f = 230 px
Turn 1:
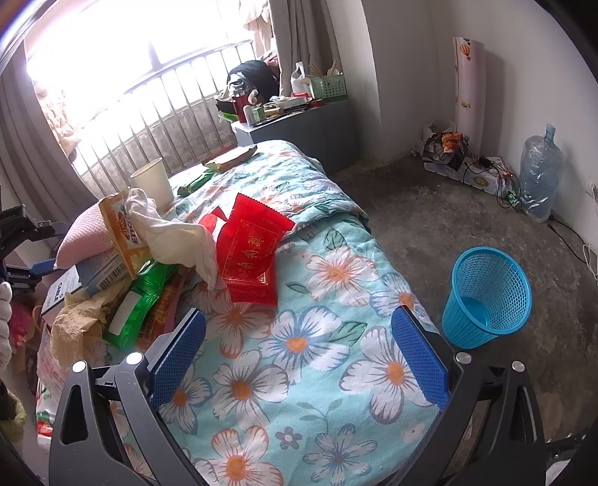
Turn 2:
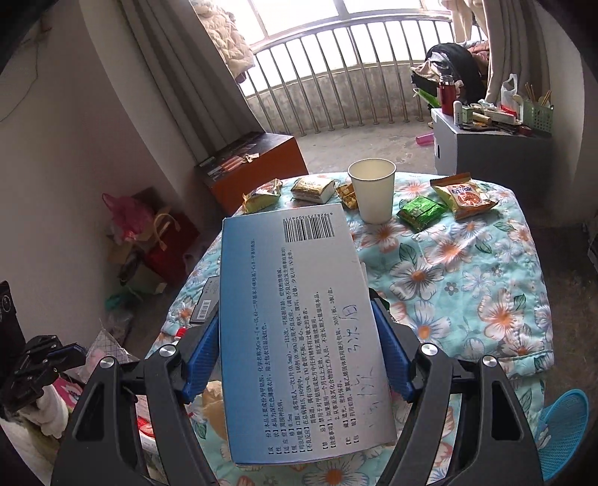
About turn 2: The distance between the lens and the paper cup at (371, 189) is 296 millimeters.
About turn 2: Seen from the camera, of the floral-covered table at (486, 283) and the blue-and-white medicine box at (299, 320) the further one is the floral-covered table.
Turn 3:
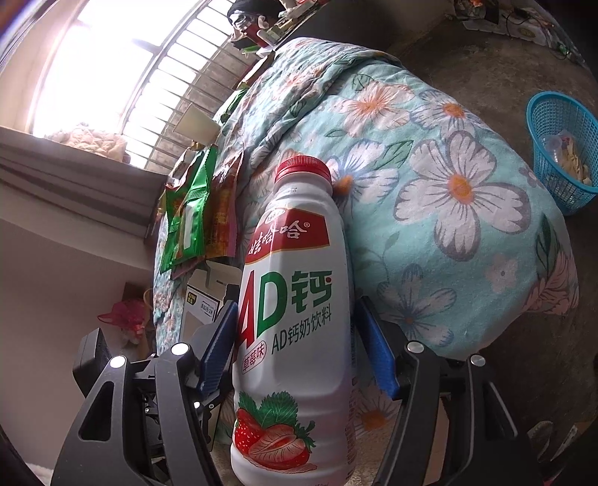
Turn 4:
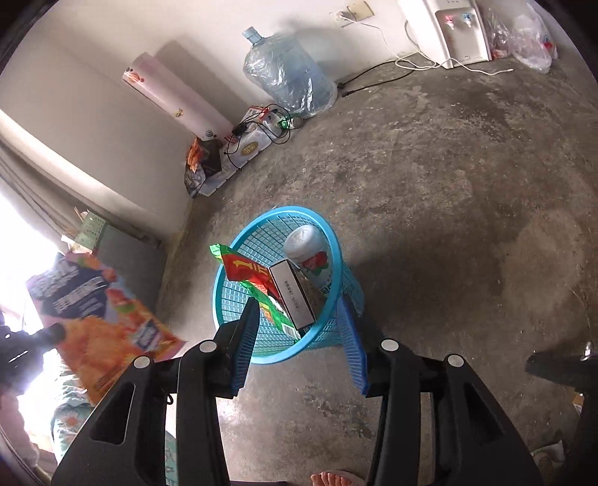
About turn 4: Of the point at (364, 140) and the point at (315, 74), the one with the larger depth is the point at (315, 74).
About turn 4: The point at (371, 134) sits 639 millimeters from the camera.
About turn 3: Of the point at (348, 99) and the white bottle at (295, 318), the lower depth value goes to the white bottle at (295, 318).
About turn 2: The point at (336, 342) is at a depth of 91 millimeters.
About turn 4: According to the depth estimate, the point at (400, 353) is 74 millimeters from the camera.
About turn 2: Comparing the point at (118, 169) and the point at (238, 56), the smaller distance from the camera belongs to the point at (118, 169).
